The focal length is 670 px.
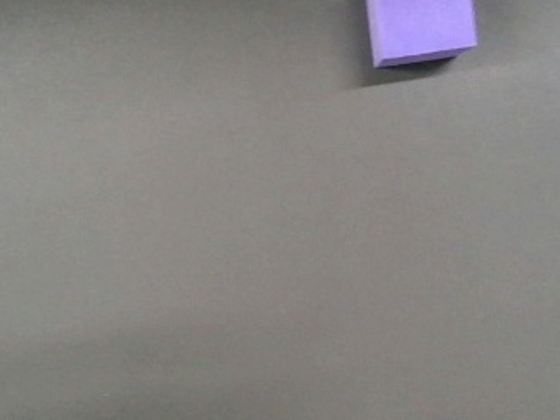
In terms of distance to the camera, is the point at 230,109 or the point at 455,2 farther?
the point at 230,109

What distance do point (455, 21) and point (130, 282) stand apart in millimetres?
304

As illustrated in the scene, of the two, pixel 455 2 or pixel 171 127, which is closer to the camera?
pixel 455 2

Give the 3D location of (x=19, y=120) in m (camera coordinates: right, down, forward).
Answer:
(-0.201, -0.070, 0.511)

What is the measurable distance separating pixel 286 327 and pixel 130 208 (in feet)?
0.497

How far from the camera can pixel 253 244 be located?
20.18 inches

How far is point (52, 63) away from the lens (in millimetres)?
505

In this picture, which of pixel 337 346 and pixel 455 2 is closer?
pixel 455 2

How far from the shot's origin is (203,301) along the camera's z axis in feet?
1.705

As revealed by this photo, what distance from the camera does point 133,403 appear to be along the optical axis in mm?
532

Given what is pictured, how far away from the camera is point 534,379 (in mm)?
514

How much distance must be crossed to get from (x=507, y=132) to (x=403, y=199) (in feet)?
0.295

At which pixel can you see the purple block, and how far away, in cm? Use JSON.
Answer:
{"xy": [420, 9], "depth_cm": 43.4}

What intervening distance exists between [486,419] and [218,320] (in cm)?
22.1

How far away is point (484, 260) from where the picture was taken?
0.505 metres

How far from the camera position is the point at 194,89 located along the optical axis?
50.2 cm

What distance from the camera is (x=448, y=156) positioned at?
1.635ft

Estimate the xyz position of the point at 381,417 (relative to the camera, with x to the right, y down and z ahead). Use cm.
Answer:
(7.9, 16.2, 52.3)
